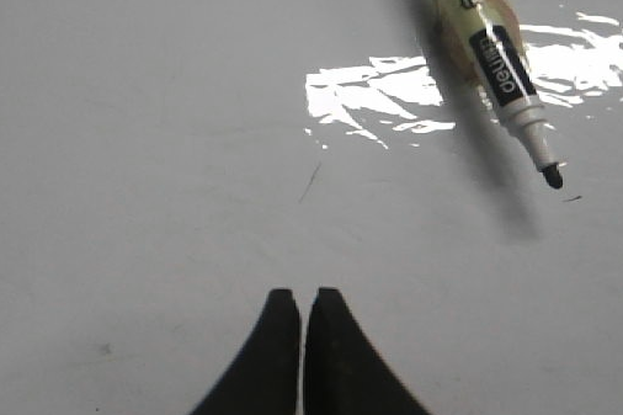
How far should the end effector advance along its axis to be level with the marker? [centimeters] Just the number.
11.3
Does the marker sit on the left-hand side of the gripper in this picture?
No.
